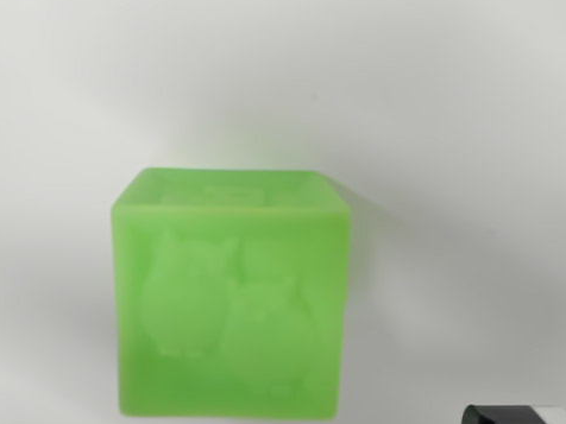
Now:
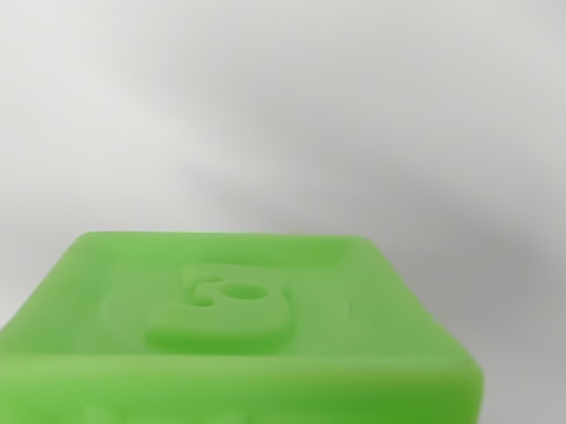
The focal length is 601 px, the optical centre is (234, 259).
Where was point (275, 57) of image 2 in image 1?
out of view
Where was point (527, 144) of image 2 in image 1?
out of view
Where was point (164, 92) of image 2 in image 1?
out of view
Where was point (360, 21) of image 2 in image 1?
out of view
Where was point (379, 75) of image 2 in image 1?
out of view
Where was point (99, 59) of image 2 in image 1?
out of view
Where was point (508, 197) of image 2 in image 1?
out of view
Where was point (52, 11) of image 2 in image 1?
out of view
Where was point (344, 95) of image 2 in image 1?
out of view
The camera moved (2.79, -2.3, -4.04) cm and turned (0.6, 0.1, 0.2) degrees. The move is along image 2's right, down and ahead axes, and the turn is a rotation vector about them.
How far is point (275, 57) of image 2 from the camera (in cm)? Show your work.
Same point in image 1: out of view, so can't triangulate
Depth by eye ≈ 20.1 cm
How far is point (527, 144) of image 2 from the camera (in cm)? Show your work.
Same point in image 1: out of view, so can't triangulate
Depth by eye ≈ 20.7 cm
